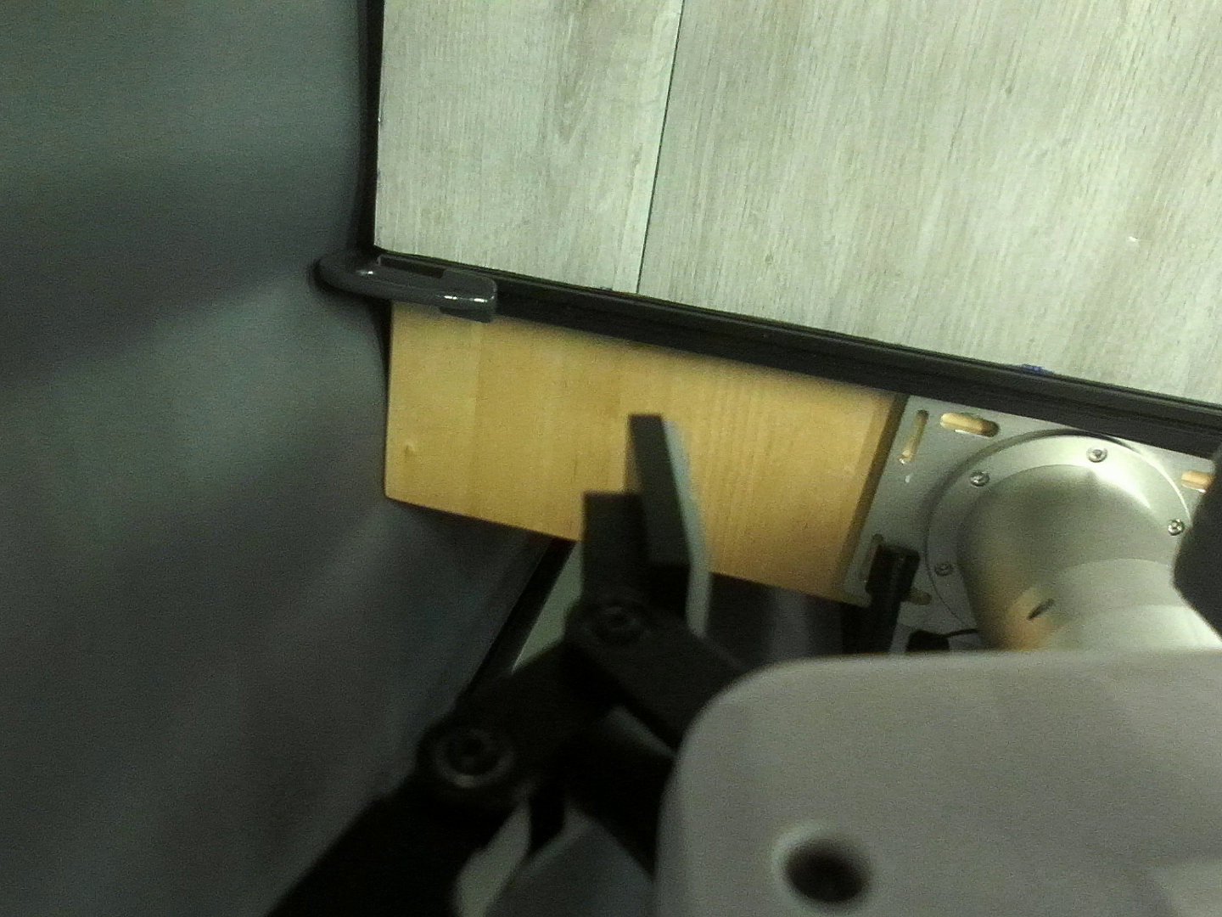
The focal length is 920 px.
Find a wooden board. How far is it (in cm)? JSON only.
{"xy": [516, 393], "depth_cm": 54.6}
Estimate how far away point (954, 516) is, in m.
0.50
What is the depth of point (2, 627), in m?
0.34
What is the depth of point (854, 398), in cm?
49.3
